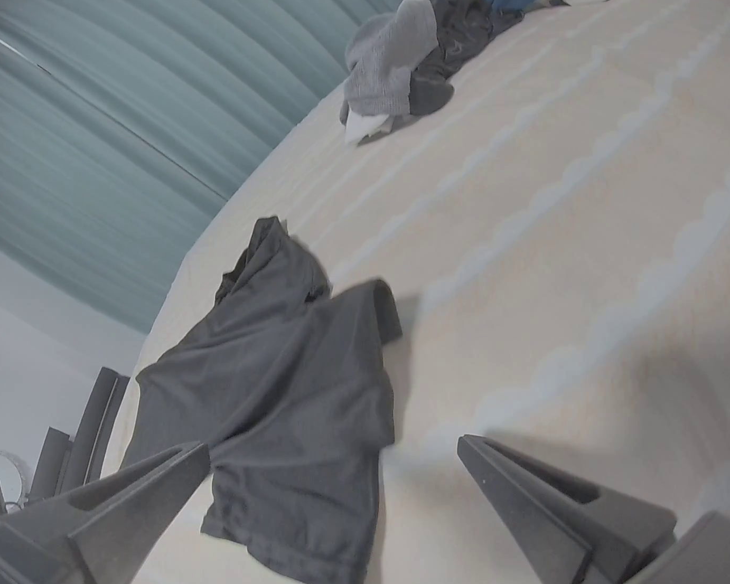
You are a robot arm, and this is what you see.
Measured from the camera, the spot at column 319, row 379 is 16.7 centimeters away.
The straight-line distance between the spot at column 145, row 123 and the spot at column 319, row 379 is 176.2 centimeters.
Of the spot at column 114, row 245 and the spot at column 419, row 218, the one in front from the camera's view is the spot at column 419, row 218.
